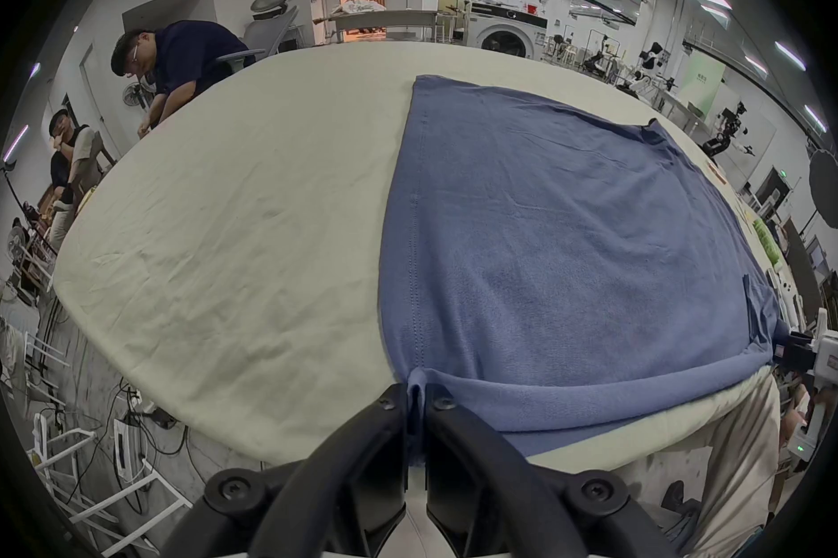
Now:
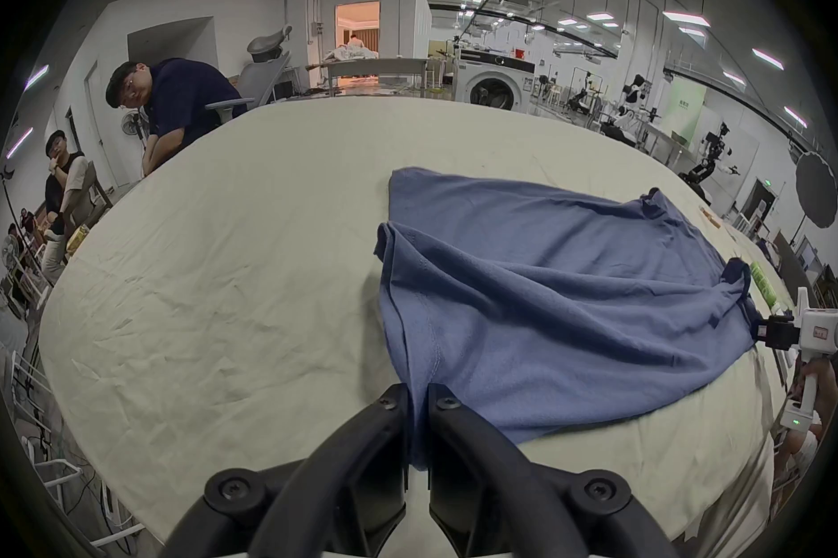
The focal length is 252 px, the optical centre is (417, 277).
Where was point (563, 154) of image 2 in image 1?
[570, 90]
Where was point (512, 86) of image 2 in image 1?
[524, 39]
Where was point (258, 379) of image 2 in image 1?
[293, 208]
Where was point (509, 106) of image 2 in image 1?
[521, 56]
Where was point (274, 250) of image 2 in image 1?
[308, 131]
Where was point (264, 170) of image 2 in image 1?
[289, 91]
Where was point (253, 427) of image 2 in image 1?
[282, 244]
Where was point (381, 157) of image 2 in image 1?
[399, 77]
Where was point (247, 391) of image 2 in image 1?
[280, 218]
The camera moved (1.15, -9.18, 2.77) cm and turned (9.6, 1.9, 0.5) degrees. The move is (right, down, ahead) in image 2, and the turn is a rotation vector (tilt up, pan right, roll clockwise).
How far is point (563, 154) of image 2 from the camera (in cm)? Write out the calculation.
Match in image 1: (570, 90)
Lens distortion: too large to triangulate
Estimated depth: about 47.4 cm
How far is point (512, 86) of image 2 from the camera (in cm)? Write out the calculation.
Match in image 1: (524, 39)
Lens distortion: too large to triangulate
Estimated depth: about 148.4 cm
